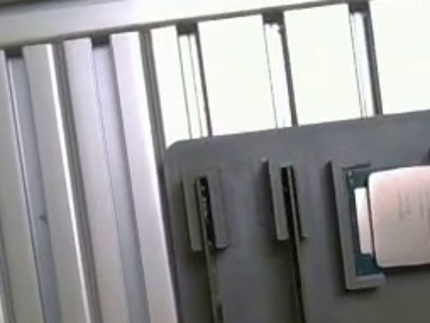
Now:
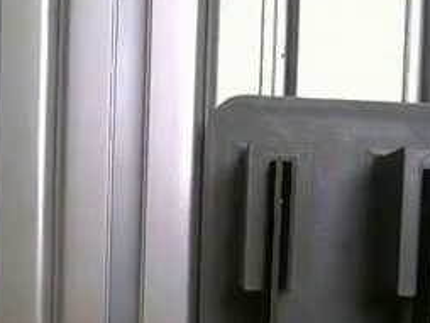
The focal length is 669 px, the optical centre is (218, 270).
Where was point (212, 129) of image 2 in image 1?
[166, 163]
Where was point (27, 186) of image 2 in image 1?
[65, 214]
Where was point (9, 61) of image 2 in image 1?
[42, 144]
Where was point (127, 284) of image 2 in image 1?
[132, 262]
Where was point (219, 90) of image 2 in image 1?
[166, 139]
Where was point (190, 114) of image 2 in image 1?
[152, 156]
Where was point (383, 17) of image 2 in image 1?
[256, 79]
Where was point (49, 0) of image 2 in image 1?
[60, 104]
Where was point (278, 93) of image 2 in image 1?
[203, 134]
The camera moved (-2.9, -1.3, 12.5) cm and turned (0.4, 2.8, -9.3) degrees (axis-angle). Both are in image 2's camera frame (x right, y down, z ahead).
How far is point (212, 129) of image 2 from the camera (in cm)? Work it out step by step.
Match in image 1: (166, 163)
Lens distortion: small
Corrected for the turn = (166, 163) rotated by (-0.4, -2.8, 9.3) degrees = (151, 158)
Parallax in x = 151 − 212 = -61 px
Pixels from centre = 151 − 218 = -67 px
Depth = (focal length × move right − pixels from centre × move ahead) ÷ parallax = (669 × (-2.9) − (-67) × 12.5) ÷ (-61) = (-1940.1 − (-837.5)) ÷ (-61) = -1102.6 ÷ (-61) = 18.1 cm
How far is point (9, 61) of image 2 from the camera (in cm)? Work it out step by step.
Match in image 1: (42, 144)
Lens distortion: small
Corrected for the turn = (42, 144) rotated by (-0.4, -2.8, 9.3) degrees = (30, 117)
Parallax in y = 117 − 61 = 56 px
Pixels from centre = 117 − 270 = -153 px
Depth = (focal length × move down − pixels from centre × move ahead) ÷ parallax = (669 × (-1.3) − (-153) × 12.5) ÷ 56 = (-869.7 − (-1912.5)) ÷ 56 = 1042.8 ÷ 56 = 18.6 cm
